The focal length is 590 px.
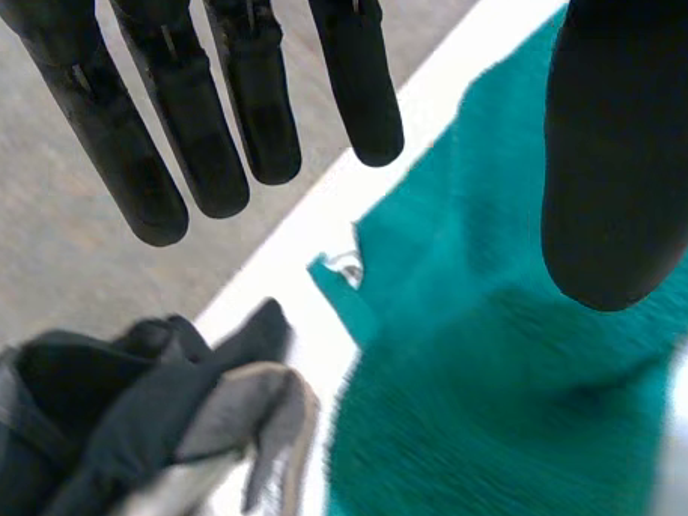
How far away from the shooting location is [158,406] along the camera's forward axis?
0.310m

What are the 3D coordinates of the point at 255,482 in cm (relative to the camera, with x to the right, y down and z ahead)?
(-4.6, 11.5, 29.9)

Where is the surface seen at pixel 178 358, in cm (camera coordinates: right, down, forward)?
(-9.6, 5.8, 33.9)

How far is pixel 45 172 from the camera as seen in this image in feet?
1.963

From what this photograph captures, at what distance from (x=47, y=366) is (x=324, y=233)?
0.283m

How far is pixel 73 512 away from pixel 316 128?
0.518 metres

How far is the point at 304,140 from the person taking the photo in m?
0.692

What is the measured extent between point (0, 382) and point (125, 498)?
0.270ft

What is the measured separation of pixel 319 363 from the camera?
36.0 cm

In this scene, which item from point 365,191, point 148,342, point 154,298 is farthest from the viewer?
point 154,298

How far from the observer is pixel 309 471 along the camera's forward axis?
0.280 meters

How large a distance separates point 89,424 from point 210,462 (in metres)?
0.071

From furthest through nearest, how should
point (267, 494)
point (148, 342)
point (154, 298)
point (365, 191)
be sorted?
point (154, 298)
point (365, 191)
point (148, 342)
point (267, 494)

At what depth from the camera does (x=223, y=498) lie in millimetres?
310

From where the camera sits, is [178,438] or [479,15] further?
[479,15]

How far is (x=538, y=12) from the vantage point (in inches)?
20.72

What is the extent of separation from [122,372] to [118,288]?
12.47 inches

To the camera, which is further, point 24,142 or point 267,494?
point 24,142

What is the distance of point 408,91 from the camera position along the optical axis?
0.683 m

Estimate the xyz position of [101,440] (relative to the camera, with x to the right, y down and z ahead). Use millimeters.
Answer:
(-125, 94, 300)

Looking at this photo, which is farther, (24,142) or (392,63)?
(392,63)

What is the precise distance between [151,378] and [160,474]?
2.31 inches

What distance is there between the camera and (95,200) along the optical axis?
0.619 meters
